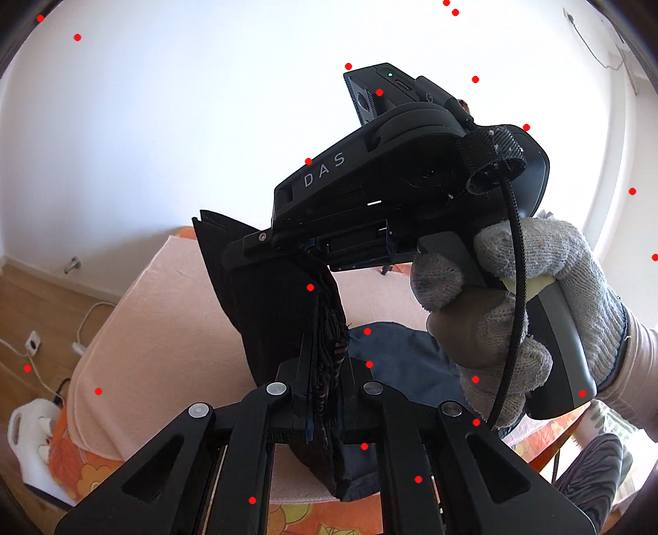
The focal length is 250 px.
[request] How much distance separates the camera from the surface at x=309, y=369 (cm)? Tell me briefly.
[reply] Roughly 9.4 centimeters.
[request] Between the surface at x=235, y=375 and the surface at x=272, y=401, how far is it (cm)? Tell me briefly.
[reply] approx 26.7 centimeters
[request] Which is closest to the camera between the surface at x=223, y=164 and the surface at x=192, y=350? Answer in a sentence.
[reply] The surface at x=192, y=350 is in front.
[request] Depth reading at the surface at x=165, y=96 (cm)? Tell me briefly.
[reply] Estimated at 40.0 centimeters.
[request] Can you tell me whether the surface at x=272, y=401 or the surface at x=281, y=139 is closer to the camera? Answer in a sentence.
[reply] The surface at x=272, y=401 is the nearer one.
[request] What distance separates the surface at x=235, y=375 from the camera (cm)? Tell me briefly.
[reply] 30.2 centimeters from the camera.
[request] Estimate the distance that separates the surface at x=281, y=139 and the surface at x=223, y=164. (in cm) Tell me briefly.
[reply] Roughly 14.8 centimeters in a straight line.
